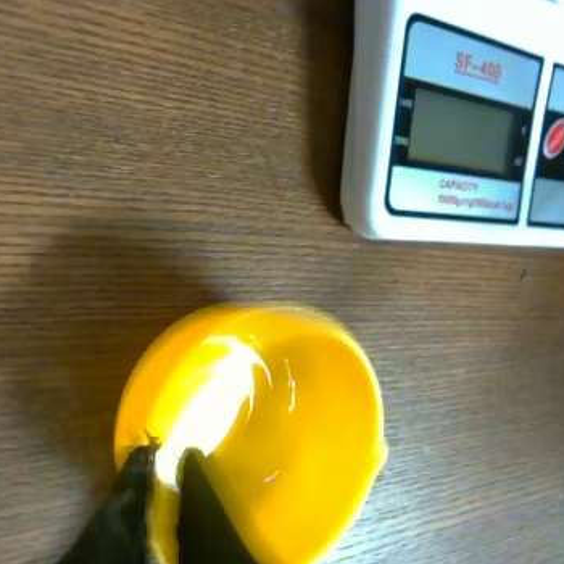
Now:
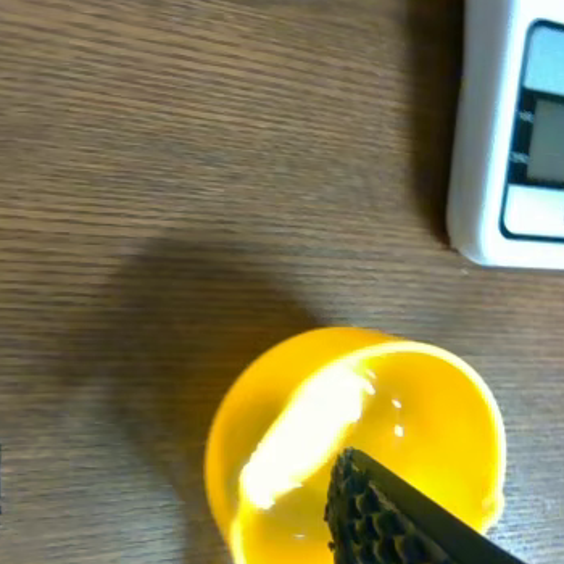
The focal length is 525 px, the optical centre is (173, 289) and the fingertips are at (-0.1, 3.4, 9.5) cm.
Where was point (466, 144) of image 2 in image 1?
[357, 126]
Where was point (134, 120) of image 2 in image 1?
[40, 95]
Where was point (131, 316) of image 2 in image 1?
[41, 295]
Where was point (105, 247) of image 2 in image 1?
[13, 226]
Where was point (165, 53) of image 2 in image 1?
[69, 28]
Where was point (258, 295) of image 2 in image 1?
[168, 271]
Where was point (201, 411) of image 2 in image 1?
[114, 386]
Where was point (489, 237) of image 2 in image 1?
[376, 213]
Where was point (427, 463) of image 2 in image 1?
[318, 429]
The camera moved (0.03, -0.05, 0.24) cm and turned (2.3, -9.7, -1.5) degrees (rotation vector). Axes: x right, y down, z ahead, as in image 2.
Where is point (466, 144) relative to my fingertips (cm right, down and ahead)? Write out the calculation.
Match in image 1: (357, 126)
Lens distortion: small
Without the rotation = (357, 126) rotated by (-2.3, 9.7, 1.5) degrees = (466, 143)
Disparity in y = 143 - 144 = -1 px, too small to triangulate
Depth: about 14.0 cm
Right of the camera = (x - centre x) * depth / focal length = (466 - 173) * 14.0 / 525 = 7.8 cm
Down from the camera = (y - centre y) * depth / focal length = (144 - 289) * 14.0 / 525 = -3.9 cm
Offset = (right, down, depth) - fingertips = (7.8, -3.9, 14.0) - (-0.1, 3.4, 9.5) = (7.9, -7.3, 4.5) cm
Is that point where the fingertips would close? no
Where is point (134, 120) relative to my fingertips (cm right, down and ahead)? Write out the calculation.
Match in image 1: (40, 95)
Lens distortion: small
Without the rotation = (40, 95) rotated by (-2.3, 9.7, 1.5) degrees = (137, 121)
Disparity in x = 137 - 134 = 3 px, too small to triangulate
Depth: about 12.2 cm
Right of the camera = (x - centre x) * depth / focal length = (134 - 173) * 12.2 / 525 = -0.9 cm
Down from the camera = (y - centre y) * depth / focal length = (120 - 289) * 12.2 / 525 = -3.9 cm
Offset = (right, down, depth) - fingertips = (-0.9, -3.9, 12.2) - (-0.1, 3.4, 9.5) = (-0.8, -7.3, 2.7) cm
Is that point where the fingertips would close? no
